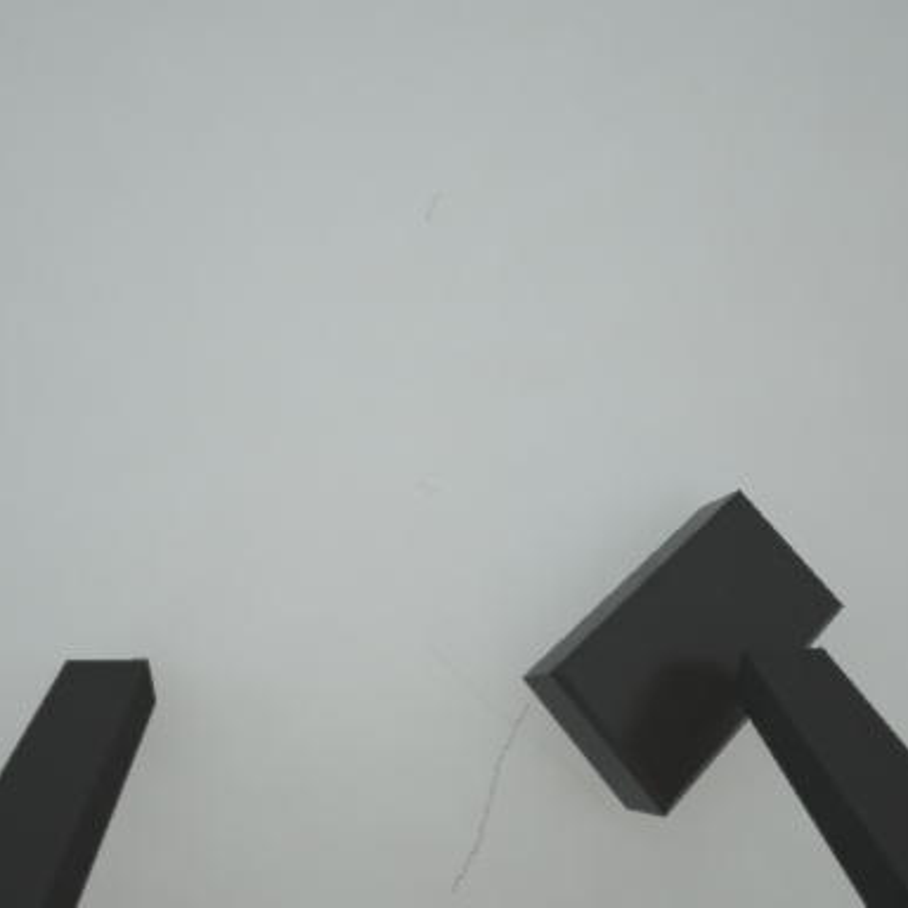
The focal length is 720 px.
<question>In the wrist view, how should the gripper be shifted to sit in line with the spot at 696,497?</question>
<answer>right: 6.0 cm, up: 0.8 cm</answer>
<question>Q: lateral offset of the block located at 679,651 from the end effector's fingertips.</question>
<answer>right: 4.3 cm</answer>
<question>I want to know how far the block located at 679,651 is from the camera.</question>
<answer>about 13.1 cm</answer>
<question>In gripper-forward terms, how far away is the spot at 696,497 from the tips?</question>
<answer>about 4.6 cm</answer>
